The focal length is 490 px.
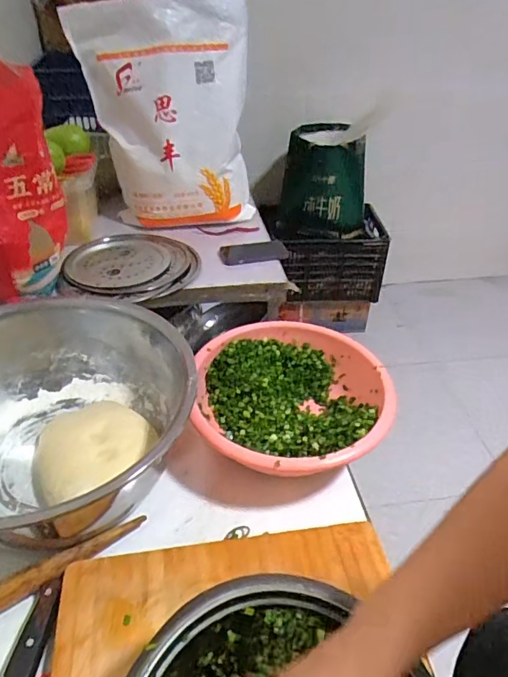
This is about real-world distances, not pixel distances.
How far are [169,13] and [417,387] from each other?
141.4cm

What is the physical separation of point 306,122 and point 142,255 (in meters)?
1.161

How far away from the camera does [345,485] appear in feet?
2.214

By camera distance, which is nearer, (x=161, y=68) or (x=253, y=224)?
(x=161, y=68)

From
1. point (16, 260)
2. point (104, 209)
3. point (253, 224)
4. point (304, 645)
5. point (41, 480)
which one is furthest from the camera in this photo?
point (104, 209)

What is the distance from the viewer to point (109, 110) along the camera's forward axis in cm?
110.5

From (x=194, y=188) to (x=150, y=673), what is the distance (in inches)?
40.14

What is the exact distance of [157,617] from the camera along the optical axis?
1.730 ft

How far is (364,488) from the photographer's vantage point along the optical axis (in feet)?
5.099

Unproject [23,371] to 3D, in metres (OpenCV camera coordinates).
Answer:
(-0.374, 0.054, 0.794)

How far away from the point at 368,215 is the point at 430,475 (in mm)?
1159

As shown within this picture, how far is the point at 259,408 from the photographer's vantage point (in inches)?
29.46

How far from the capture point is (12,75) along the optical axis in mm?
831

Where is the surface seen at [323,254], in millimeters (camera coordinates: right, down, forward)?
(273, -329, 1912)

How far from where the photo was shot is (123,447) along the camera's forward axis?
657 millimetres

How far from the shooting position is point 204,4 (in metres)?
1.052

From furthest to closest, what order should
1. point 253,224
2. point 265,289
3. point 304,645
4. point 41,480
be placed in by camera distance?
point 253,224
point 265,289
point 41,480
point 304,645

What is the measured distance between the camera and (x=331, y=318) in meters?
2.118

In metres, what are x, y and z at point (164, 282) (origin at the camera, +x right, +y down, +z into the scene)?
(-0.187, -0.118, 1.024)

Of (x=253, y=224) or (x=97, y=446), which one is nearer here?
(x=97, y=446)

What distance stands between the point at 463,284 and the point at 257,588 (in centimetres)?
227.1

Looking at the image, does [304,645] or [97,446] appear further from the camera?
[97,446]

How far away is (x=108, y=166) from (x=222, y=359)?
86.2 centimetres
